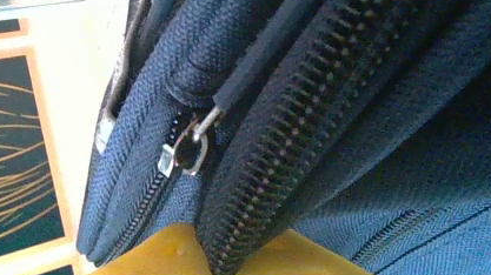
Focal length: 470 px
**Question:** Camera-to-slider at (185, 151) range? No need to be exact.
**Answer:** 0.08m

**Question:** Using the camera on the wrist, should the hand be nudged up or down to point right at the slider at (185, 151)?
**Answer:** up

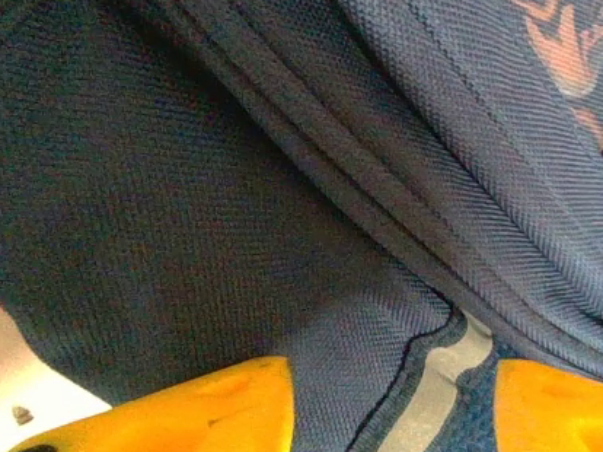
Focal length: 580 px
**Question:** Camera-to-backpack at (359, 115) range? No need to be exact.
**Answer:** 0.10m

**Question:** Using the camera on the wrist, should the hand be nudged up or down to point right at the backpack at (359, 115)?
**Answer:** up

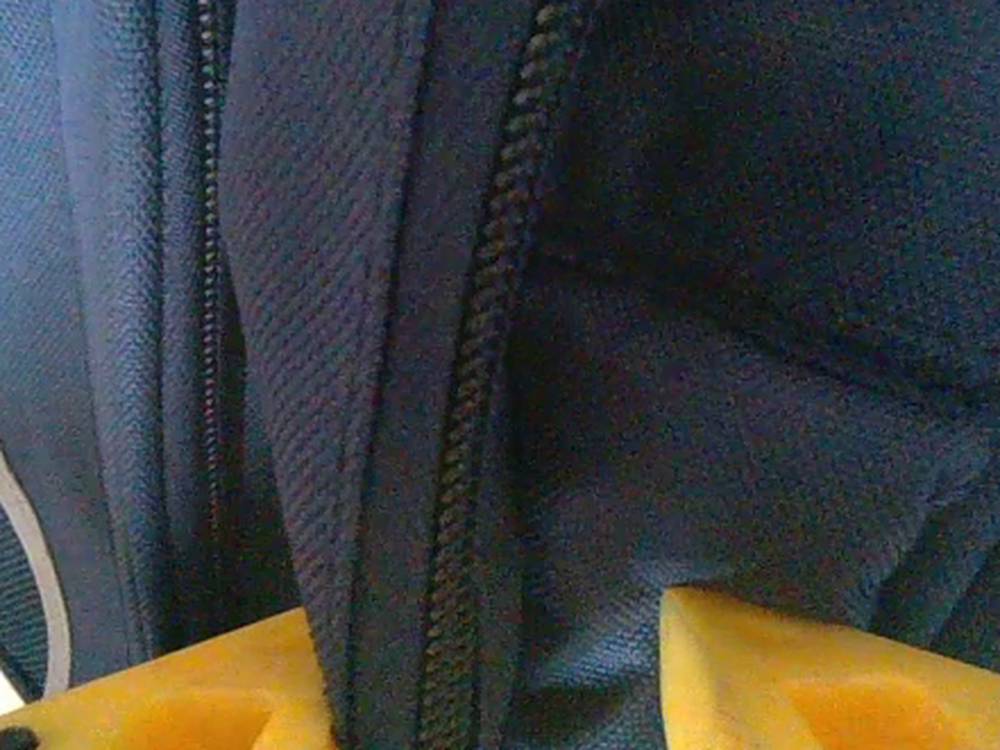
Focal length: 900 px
**Question:** Camera-to-bag at (735, 162) range? No need to be exact.
**Answer:** 0.08m

**Question:** Using the camera on the wrist, should the hand be nudged up or down to point right at the bag at (735, 162)?
**Answer:** up

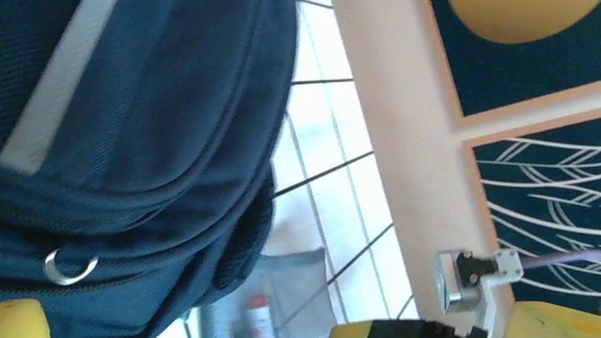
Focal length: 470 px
**Question:** Camera-to-bag at (73, 47) range? No need to be exact.
**Answer:** 0.14m

**Question:** Using the camera on the wrist, should the hand be nudged up or down to point right at the bag at (73, 47)?
**Answer:** up

